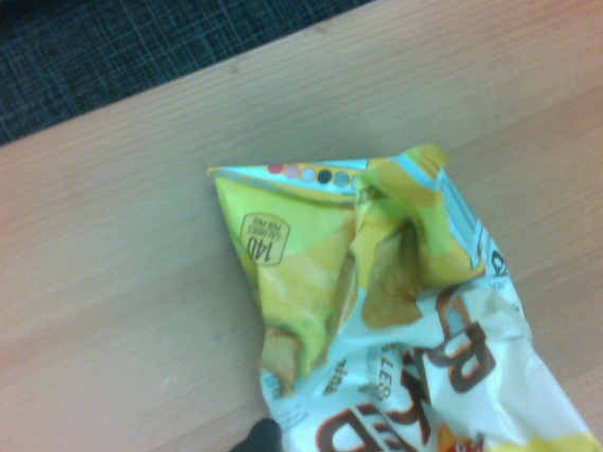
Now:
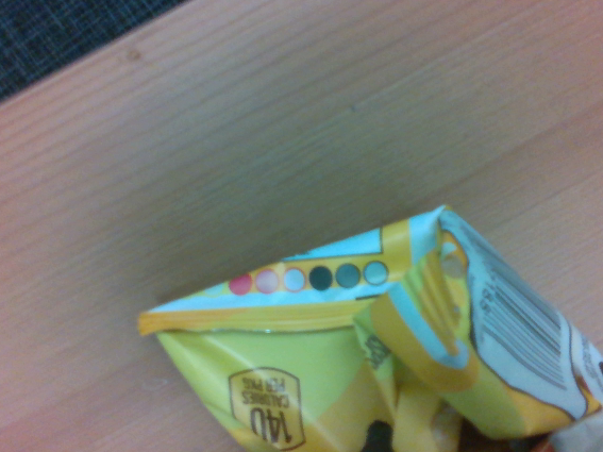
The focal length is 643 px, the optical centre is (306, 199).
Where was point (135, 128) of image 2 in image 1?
[228, 111]
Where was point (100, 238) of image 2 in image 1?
[198, 175]
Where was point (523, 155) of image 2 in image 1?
[458, 154]
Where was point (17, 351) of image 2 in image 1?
[138, 240]
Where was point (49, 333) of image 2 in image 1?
[159, 230]
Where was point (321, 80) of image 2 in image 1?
[341, 96]
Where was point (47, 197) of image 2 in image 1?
[170, 147]
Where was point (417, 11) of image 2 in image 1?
[400, 63]
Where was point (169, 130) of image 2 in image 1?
[248, 115]
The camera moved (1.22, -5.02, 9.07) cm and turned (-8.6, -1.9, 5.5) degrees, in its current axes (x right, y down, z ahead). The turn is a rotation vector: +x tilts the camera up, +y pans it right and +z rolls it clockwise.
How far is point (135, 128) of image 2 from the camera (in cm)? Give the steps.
Same point in image 1: (228, 111)
Lens distortion: small
Corrected for the turn = (228, 111) rotated by (8.6, 1.9, -5.5) degrees = (234, 18)
Disparity in y = 18 - 128 = -110 px
Pixels from centre = 18 - 199 = -181 px
Depth = (focal length * move down - pixels from centre * move ahead) / disparity = (643 * (-5.02) - (-181) * 9.07) / (-110) = (-3227.86 - (-1641.67)) / (-110) = -1586.19 / (-110) = 14.4 cm
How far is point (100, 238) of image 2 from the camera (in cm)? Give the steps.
Same point in image 1: (198, 175)
Lens distortion: small
Corrected for the turn = (198, 175) rotated by (8.6, 1.9, -5.5) degrees = (212, 87)
Disparity in y = 87 - 238 = -151 px
Pixels from centre = 87 - 199 = -112 px
Depth = (focal length * move down - pixels from centre * move ahead) / disparity = (643 * (-5.02) - (-112) * 9.07) / (-151) = (-3227.86 - (-1015.84)) / (-151) = -2212.02 / (-151) = 14.6 cm
